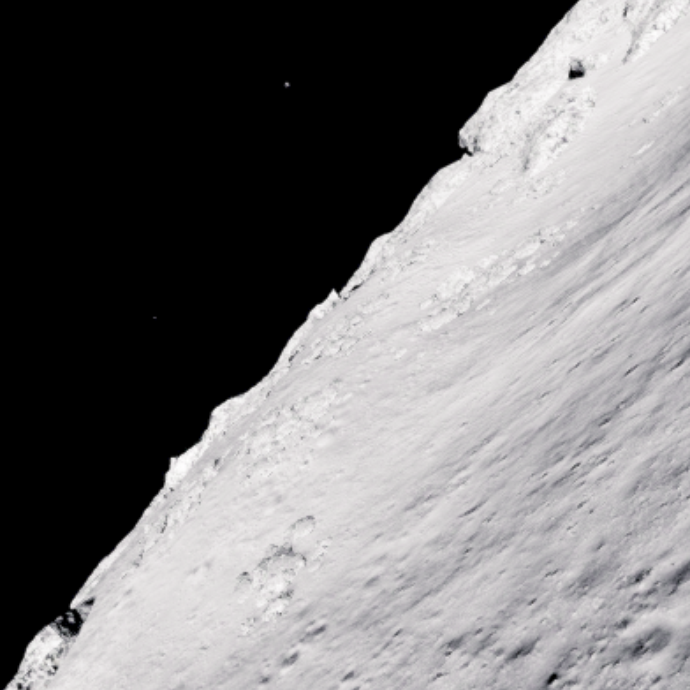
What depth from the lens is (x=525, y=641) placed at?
9891 millimetres

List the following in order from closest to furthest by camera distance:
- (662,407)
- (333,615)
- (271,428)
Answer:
(662,407) → (333,615) → (271,428)

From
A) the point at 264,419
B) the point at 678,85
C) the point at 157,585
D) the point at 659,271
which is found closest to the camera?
the point at 659,271

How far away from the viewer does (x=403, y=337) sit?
113 feet

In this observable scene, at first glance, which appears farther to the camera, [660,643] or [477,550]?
[477,550]

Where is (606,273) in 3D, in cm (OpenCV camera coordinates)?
(1005, -272, 2278)

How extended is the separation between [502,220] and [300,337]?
939 inches

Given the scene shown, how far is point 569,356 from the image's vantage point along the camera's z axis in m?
19.0

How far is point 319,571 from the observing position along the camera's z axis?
20.0 meters

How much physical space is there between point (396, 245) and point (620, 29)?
31.4 m

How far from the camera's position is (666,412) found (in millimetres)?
12220

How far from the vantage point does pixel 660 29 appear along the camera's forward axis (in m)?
52.7

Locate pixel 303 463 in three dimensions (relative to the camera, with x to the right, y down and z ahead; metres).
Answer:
(-2.22, 6.20, 28.88)

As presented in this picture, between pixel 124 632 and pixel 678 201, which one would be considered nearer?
pixel 678 201

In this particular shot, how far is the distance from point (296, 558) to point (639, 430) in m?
13.8

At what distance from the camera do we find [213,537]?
29320 millimetres

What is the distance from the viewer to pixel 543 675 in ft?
29.3

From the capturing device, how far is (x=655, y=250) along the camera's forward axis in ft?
67.6

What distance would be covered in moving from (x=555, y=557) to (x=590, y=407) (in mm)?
5119

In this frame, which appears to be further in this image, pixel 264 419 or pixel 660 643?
pixel 264 419

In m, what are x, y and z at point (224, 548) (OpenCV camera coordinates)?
(-6.07, 10.17, 27.39)

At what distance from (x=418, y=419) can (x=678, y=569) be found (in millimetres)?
16329

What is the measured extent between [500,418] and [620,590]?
10.4 metres
